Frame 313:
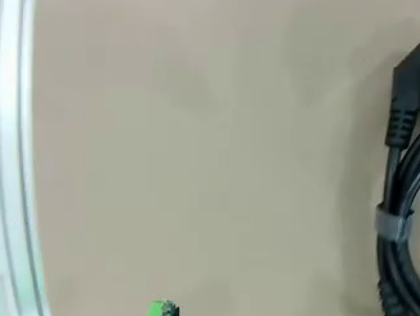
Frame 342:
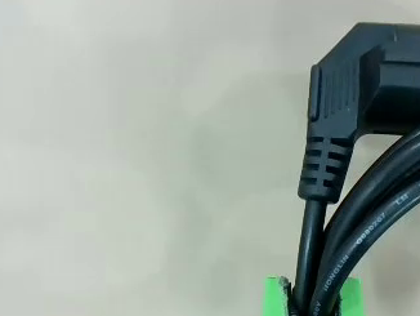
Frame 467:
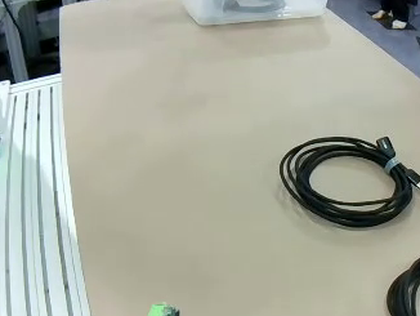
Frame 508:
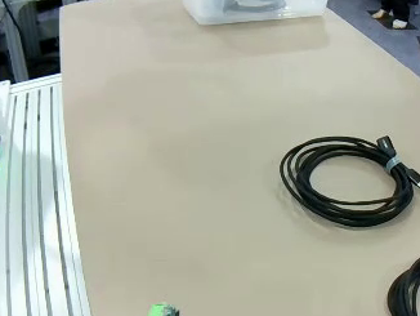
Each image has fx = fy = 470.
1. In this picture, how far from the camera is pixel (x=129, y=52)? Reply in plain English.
Roughly 85.1 cm.
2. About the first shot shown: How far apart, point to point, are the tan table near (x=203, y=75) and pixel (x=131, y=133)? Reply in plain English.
I'd say 5.4 cm.
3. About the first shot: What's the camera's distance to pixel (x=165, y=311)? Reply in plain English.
Its depth is about 13.0 cm.
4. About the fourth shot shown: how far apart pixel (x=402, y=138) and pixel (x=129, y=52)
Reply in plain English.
About 51.0 cm, straight-line.
